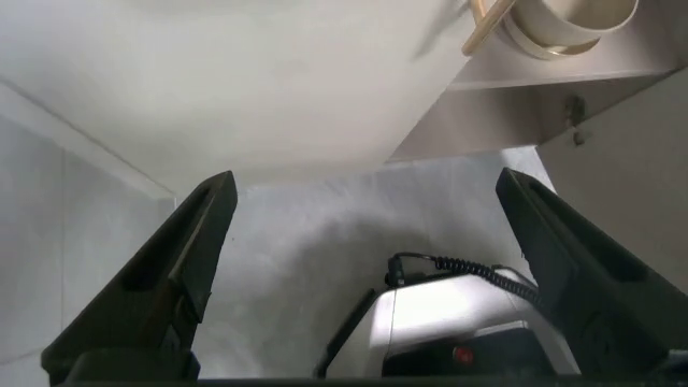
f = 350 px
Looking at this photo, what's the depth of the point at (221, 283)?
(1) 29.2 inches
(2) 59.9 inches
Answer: (1)
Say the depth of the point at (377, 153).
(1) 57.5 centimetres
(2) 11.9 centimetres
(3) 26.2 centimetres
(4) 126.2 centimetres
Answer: (1)
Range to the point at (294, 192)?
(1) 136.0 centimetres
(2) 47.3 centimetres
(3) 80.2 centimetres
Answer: (3)
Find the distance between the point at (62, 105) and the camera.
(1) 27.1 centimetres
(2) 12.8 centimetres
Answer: (1)
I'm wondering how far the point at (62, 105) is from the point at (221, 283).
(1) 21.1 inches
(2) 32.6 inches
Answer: (1)
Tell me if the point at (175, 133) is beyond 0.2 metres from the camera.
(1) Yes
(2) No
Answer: (1)
